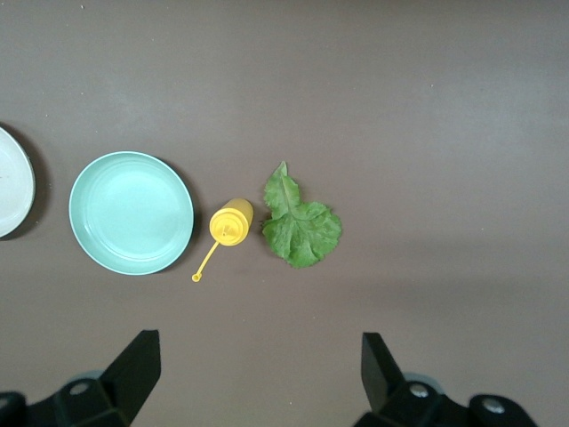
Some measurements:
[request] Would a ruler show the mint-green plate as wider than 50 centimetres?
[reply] nope
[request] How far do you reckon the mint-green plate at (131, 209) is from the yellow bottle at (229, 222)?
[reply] Close to 23.9 centimetres.
